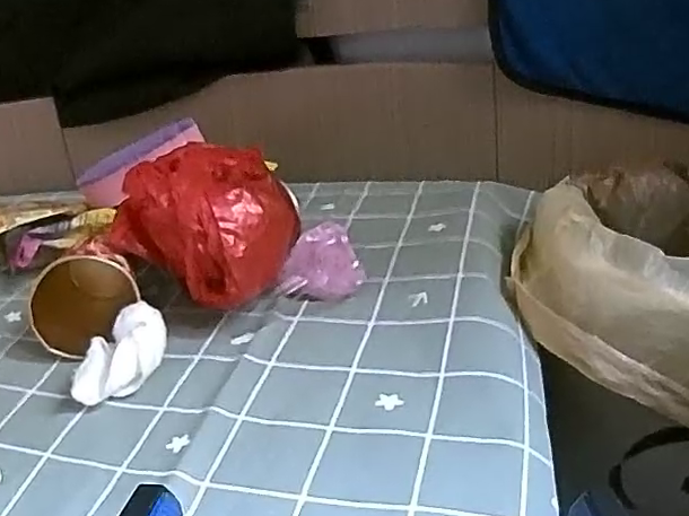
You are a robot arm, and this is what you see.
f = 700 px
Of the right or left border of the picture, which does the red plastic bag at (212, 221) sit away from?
right

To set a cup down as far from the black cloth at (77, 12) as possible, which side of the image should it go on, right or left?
right

